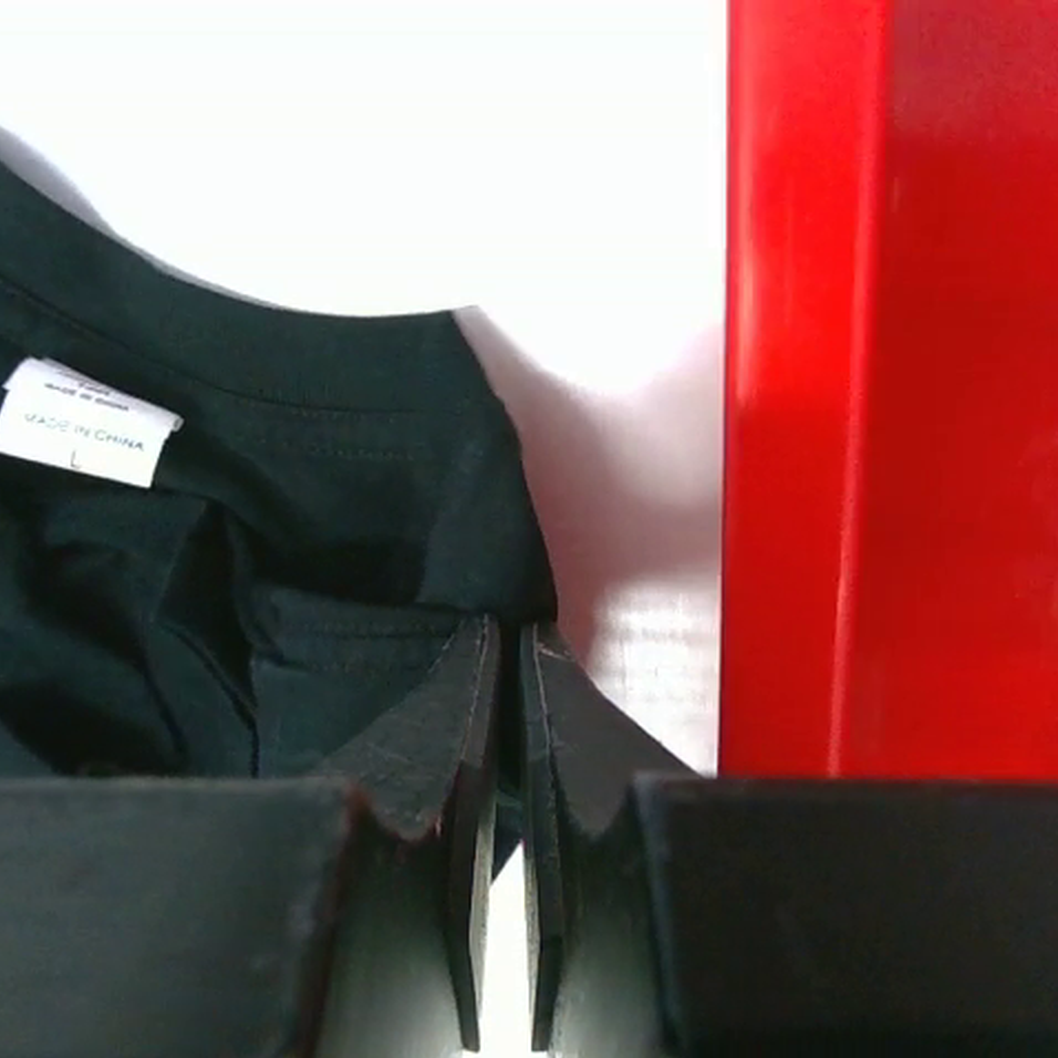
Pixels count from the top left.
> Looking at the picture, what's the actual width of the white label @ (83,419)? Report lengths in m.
0.016 m
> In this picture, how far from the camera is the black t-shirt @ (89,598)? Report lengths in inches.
6.6 in
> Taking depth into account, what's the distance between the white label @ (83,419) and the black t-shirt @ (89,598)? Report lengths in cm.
3.5 cm
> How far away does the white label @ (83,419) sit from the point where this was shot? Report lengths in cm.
16.0 cm
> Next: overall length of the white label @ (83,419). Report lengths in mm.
31 mm
